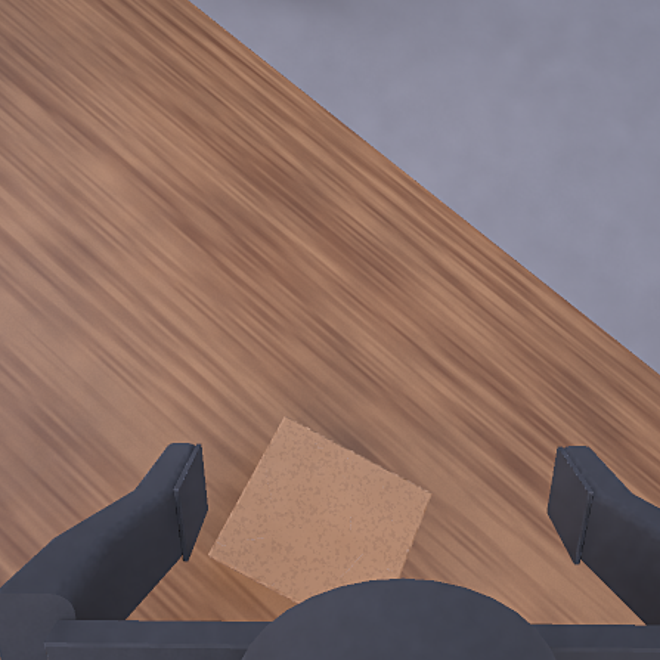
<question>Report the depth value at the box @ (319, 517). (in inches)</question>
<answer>8.2 in or so.</answer>
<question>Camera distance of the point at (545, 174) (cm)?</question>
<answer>Roughly 138.1 cm from the viewpoint.</answer>
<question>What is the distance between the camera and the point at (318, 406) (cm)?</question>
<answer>Looks like 27.9 cm.</answer>
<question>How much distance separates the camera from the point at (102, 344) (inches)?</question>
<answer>Maybe 10.8 in.</answer>
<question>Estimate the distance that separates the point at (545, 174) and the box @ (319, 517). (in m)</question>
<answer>My estimate is 1.377 m.</answer>
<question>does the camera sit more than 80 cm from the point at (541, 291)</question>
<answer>no</answer>
